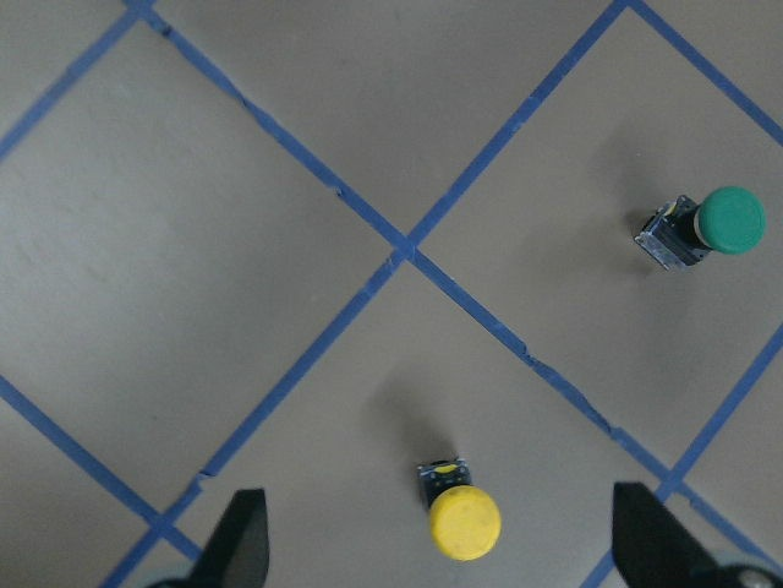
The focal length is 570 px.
left-right and up-down from the gripper's centerline to the cap located at 463,515: 2.4 centimetres to the right; 7.3 centimetres down.
camera range to the cap located at 463,515: 29.8 centimetres.
